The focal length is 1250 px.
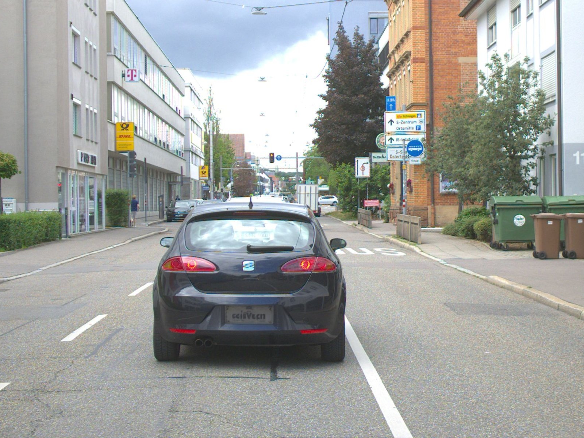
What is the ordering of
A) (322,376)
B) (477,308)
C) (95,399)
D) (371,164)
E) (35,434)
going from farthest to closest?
(371,164), (477,308), (322,376), (95,399), (35,434)

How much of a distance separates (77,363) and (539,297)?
30.2 ft

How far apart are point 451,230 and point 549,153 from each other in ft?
25.3

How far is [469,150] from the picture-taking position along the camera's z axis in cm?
3929

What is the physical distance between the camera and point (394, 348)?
41.5ft

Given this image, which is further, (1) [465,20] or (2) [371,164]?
(2) [371,164]

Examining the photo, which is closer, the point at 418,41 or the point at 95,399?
the point at 95,399

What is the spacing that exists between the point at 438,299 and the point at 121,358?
7870 millimetres

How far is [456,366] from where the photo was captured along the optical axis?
11362 mm

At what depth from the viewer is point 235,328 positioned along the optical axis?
34.2ft

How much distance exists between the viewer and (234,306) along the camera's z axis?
10.4m

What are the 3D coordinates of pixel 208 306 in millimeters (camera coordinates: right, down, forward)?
(-690, 714, 10340)

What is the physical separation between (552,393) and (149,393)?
10.3 feet

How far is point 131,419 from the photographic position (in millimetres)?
8534

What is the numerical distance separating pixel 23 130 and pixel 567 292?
2975cm

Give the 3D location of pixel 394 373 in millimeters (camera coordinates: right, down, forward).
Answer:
(879, 1323, 10746)

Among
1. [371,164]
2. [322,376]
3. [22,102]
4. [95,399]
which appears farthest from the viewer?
[371,164]

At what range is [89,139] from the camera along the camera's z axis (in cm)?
4936

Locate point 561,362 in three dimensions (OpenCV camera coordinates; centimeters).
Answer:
(250, 132, 1155)

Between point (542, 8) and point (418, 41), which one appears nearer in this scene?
point (542, 8)

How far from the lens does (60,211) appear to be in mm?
41402

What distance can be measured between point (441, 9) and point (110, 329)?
40421 mm

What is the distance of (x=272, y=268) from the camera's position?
1056 centimetres
